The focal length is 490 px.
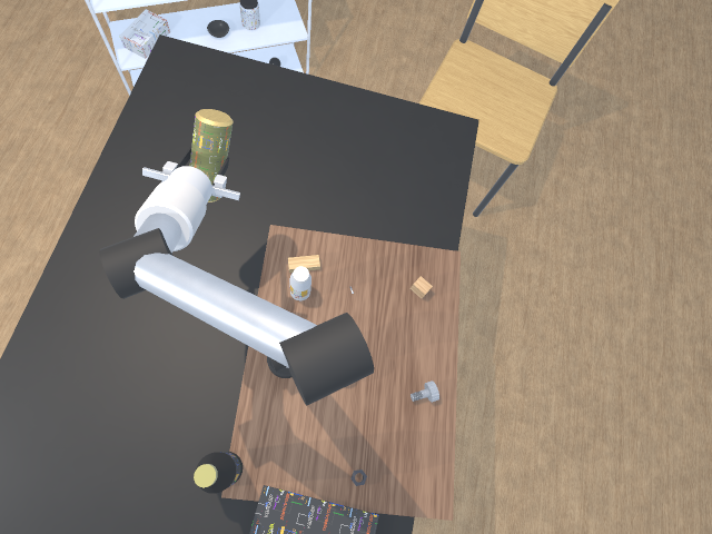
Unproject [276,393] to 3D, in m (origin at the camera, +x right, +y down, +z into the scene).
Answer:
(-0.154, 0.245, 0.958)

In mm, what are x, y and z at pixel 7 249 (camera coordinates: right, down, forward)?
(-1333, -66, 1886)

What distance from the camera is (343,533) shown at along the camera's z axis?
0.88m

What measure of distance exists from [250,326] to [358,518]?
623 mm

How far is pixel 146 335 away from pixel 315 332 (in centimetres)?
68.8

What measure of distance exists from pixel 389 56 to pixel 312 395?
234.7 cm

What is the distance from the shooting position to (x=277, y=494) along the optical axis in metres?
0.89

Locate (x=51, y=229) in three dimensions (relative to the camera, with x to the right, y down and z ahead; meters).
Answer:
(-1.192, -0.146, 1.933)

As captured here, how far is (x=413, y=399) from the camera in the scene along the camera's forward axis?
0.96m

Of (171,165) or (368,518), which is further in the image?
(368,518)

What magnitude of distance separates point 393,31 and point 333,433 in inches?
85.23

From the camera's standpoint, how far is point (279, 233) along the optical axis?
1.07m

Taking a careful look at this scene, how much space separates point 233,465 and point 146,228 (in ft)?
1.41

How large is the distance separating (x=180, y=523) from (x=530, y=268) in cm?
169.9

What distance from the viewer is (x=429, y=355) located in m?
1.02

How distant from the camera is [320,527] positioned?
877mm

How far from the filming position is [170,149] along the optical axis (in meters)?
1.11

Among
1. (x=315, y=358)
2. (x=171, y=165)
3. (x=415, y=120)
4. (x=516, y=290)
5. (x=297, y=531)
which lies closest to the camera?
(x=315, y=358)

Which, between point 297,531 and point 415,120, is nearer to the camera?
point 297,531

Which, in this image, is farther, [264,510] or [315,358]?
[264,510]

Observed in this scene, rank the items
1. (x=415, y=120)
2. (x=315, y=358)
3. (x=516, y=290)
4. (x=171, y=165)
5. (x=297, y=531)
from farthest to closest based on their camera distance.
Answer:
(x=516, y=290), (x=415, y=120), (x=297, y=531), (x=171, y=165), (x=315, y=358)

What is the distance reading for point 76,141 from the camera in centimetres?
207.4

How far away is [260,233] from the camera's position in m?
1.07
